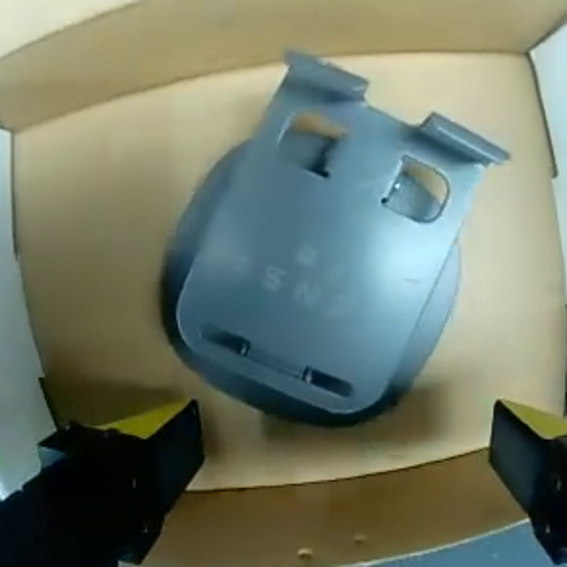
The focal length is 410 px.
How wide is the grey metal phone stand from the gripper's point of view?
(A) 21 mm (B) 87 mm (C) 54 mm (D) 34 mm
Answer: (B) 87 mm
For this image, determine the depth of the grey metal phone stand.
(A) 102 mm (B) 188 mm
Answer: (A) 102 mm
